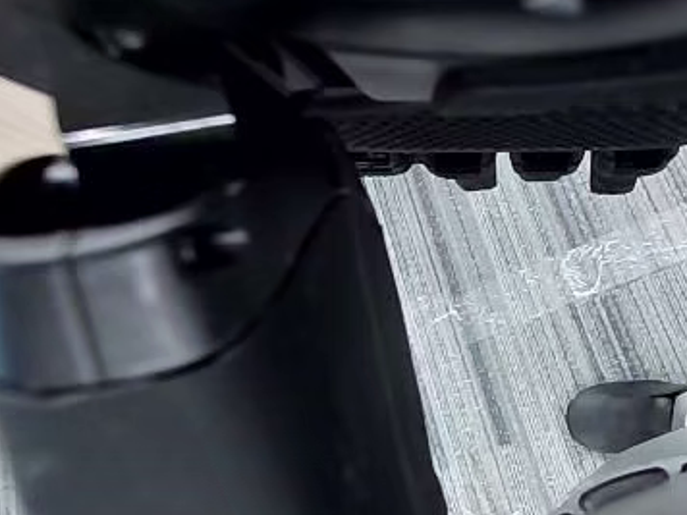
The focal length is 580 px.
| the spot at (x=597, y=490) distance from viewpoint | 140 millimeters |
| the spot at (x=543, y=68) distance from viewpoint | 54 millimeters |
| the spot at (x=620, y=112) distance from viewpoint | 65 millimeters |
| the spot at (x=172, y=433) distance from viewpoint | 47 millimeters |
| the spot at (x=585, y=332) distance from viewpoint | 536 millimeters |
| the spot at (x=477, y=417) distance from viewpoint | 557 millimeters |
